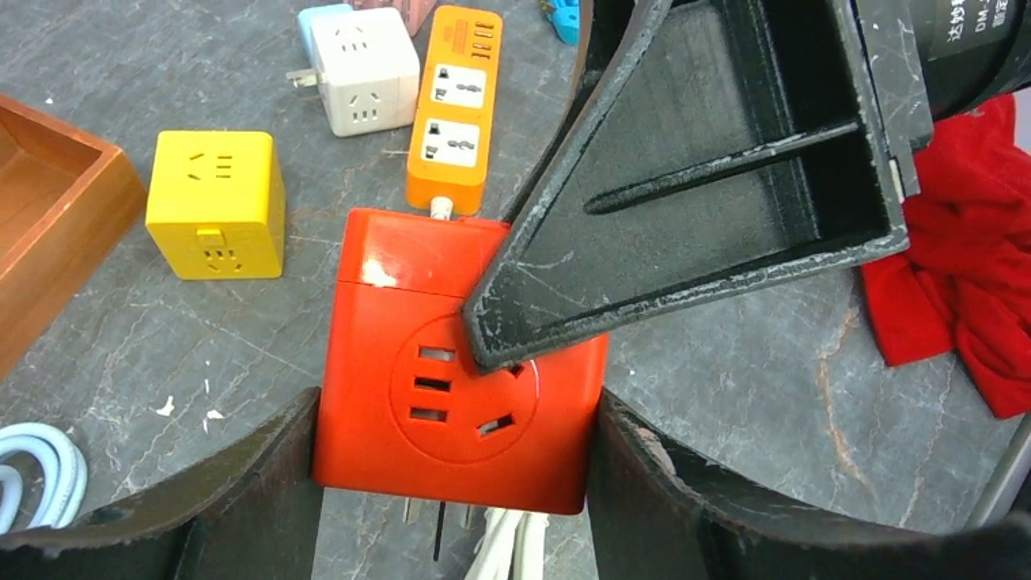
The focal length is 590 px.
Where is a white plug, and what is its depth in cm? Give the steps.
Pixel: (364, 55)
Edge pixels: (318, 78), (419, 62)
Apparent size = sqrt((419 - 318)^2 + (78 - 62)^2) = 102 px
Physical size: about 6.2 cm
Depth = focal length * physical size / apparent size = 590 * 6.2 / 102 = 35.9 cm
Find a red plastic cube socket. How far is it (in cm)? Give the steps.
Pixel: (436, 433)
Edge pixels: (329, 343), (601, 377)
Apparent size = sqrt((601 - 329)^2 + (377 - 343)^2) = 274 px
Physical size: about 5.8 cm
Depth = focal length * physical size / apparent size = 590 * 5.8 / 274 = 12.5 cm
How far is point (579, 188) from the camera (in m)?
0.114
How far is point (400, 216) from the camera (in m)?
0.121
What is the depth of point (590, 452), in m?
0.129
